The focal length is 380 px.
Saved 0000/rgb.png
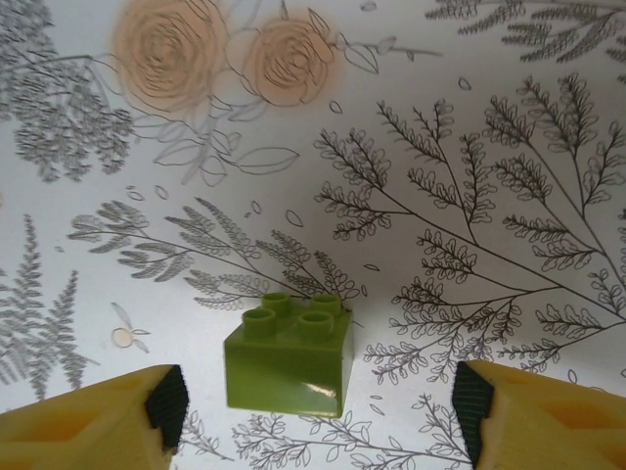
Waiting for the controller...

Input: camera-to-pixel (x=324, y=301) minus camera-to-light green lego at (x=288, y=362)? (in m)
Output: 0.022 m
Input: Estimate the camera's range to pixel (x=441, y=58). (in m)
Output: 0.109 m
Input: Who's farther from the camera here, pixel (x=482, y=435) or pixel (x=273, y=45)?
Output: pixel (x=273, y=45)
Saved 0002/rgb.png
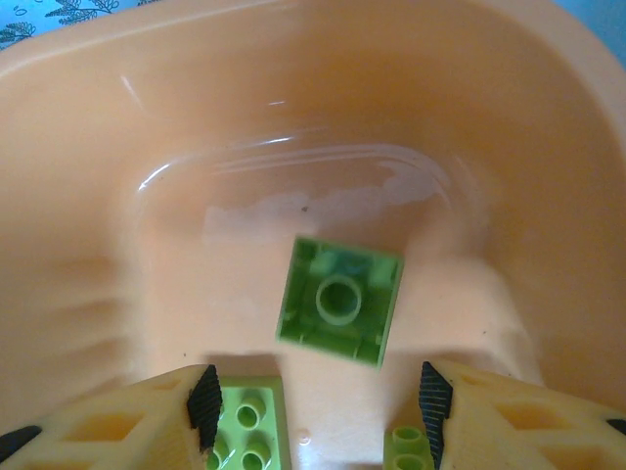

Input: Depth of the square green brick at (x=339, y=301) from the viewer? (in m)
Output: 0.120 m
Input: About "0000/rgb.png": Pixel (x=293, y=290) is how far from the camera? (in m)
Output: 0.127 m
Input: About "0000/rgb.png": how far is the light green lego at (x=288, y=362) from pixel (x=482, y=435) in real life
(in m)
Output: 0.047 m
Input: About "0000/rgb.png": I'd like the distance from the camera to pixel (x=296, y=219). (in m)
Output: 0.124 m
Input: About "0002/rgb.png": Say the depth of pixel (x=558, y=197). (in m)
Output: 0.078 m
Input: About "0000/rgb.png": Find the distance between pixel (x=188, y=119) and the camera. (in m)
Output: 0.126 m
